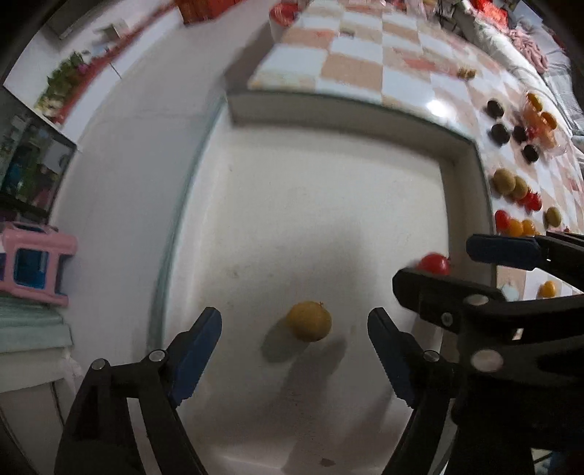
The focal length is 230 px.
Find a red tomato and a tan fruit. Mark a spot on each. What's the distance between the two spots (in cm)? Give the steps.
Red tomato: at (433, 262), depth: about 12.9 cm
Tan fruit: at (309, 320), depth: about 11.2 cm
Difference in the image plane: about 8.8 cm
Depth difference = 12.9 - 11.2 = 1.7 cm
Straight-line distance = sqrt(difference in the image plane^2 + depth difference^2) = sqrt(8.8^2 + 1.7^2) = 9.0 cm
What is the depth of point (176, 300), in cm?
12.3
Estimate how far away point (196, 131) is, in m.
0.17
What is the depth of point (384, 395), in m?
0.12
